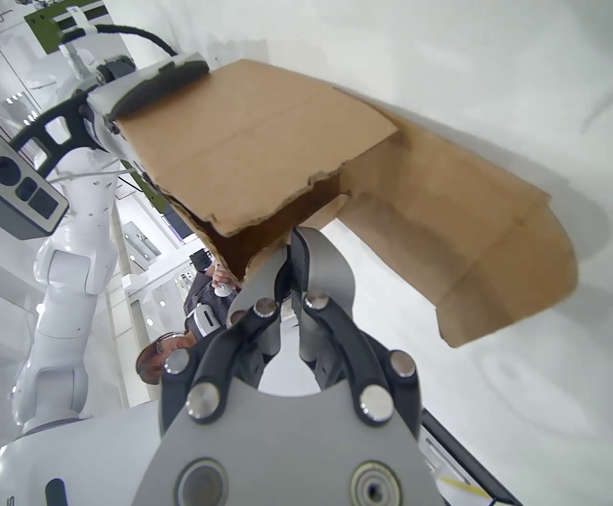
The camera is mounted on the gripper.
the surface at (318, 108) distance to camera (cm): 9
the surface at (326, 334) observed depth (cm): 7
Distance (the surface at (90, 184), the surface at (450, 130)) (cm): 38
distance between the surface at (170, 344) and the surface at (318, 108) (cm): 116
